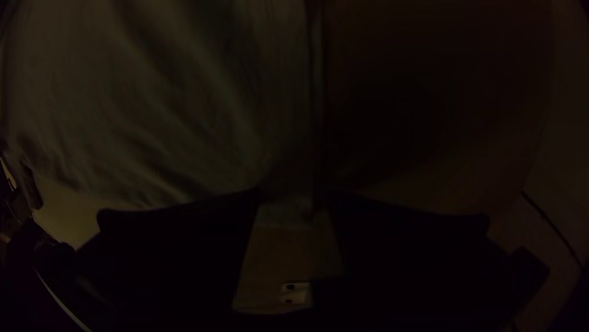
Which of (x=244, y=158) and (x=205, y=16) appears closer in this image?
(x=205, y=16)

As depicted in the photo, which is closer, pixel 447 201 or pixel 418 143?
pixel 418 143

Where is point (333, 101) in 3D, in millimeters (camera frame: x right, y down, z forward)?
(18, -17, 93)

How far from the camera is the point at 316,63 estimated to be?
0.085 metres

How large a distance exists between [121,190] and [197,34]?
0.396ft

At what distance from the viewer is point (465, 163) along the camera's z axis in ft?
0.370

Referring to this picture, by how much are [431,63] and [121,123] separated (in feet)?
0.559

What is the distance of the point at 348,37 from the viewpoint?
0.266 ft

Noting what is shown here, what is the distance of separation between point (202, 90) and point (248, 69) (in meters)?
0.023

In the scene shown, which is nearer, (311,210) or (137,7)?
(137,7)

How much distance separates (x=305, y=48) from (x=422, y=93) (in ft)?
0.209

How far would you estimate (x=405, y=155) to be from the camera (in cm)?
10.7

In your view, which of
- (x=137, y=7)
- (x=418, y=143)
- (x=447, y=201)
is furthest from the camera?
(x=447, y=201)

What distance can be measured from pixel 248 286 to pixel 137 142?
157 mm

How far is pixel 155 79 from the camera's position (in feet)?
0.273

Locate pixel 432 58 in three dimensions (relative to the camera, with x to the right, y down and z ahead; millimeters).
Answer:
(71, -42, 84)

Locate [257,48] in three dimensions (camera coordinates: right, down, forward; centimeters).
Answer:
(-1.5, -3.8, 8.1)

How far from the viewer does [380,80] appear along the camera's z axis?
0.089m

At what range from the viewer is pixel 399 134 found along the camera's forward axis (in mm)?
101

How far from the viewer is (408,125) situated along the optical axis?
0.099 meters

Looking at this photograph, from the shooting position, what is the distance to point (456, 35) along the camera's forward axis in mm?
78

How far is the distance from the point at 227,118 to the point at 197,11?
0.051m

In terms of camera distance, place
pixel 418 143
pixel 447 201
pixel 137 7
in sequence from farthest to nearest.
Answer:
1. pixel 447 201
2. pixel 418 143
3. pixel 137 7
